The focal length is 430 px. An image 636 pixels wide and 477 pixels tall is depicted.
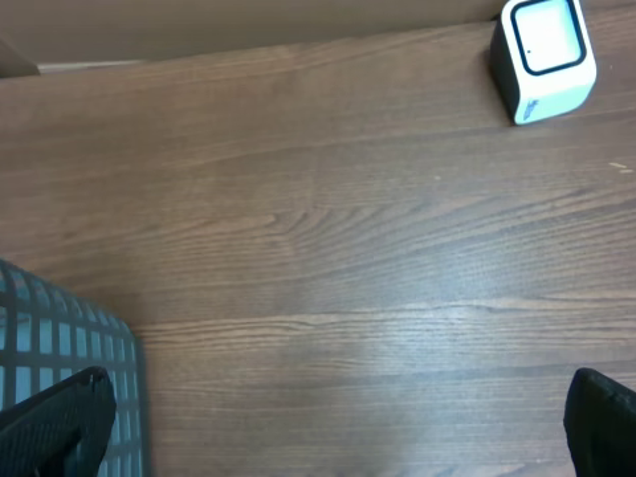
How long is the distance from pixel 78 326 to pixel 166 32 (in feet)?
1.49

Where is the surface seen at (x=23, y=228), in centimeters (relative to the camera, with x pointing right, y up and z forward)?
(-38.3, 1.3, 56.9)

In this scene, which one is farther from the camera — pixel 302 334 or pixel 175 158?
pixel 175 158

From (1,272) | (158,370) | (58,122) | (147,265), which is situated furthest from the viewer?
(58,122)

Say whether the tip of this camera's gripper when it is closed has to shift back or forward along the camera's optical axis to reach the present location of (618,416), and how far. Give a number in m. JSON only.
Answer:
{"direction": "back", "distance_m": 0.023}

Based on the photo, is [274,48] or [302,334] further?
[274,48]

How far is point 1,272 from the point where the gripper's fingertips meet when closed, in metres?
0.29

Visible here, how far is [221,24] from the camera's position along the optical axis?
1.985 feet

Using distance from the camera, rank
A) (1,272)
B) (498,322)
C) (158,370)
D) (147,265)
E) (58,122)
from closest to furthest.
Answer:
(1,272)
(498,322)
(158,370)
(147,265)
(58,122)

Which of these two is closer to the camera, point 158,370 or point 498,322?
point 498,322

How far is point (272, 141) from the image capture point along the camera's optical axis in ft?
1.84

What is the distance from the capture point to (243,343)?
19.14 inches

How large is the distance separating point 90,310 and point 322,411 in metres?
0.25

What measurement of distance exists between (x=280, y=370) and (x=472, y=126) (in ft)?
1.22

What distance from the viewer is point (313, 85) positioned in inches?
22.84

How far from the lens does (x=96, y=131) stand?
602 millimetres

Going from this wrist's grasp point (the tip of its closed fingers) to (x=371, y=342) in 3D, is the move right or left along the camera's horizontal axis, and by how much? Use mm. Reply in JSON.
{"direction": "right", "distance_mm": 56}

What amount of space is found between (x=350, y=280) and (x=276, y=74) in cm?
30.5

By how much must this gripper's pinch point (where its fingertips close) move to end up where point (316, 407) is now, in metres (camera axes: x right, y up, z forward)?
(-0.005, -0.145, 0.360)

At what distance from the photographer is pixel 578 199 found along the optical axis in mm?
486

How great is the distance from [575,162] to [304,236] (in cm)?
33.6

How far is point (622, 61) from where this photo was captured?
1.747ft

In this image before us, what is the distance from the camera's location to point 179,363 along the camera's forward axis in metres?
0.49

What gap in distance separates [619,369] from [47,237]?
68.4 cm

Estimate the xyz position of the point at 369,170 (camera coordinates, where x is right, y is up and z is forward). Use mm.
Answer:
(63, 84, 531)

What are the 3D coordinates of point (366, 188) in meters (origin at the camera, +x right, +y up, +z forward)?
(0.059, 0.061, 0.524)

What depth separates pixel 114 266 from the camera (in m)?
0.54
